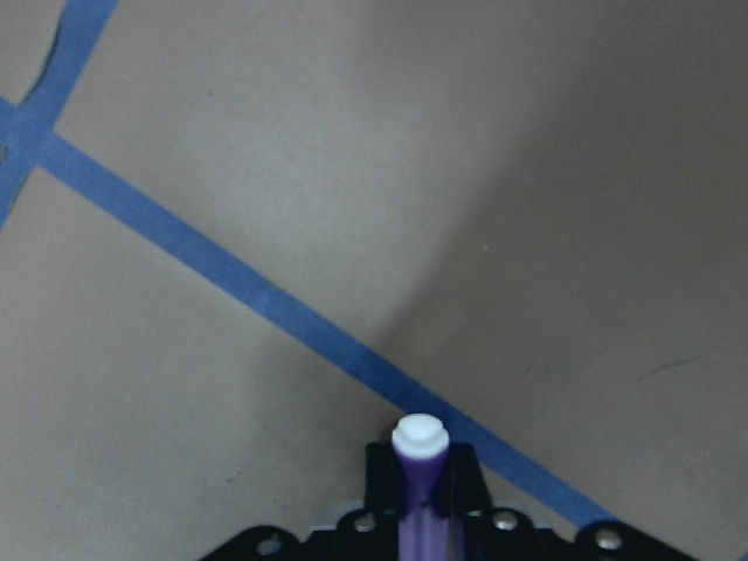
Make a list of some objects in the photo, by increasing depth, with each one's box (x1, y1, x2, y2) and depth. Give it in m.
1. blue tape: [0, 0, 116, 229]; 0.135 m
2. blue tape: [40, 136, 612, 526]; 0.137 m

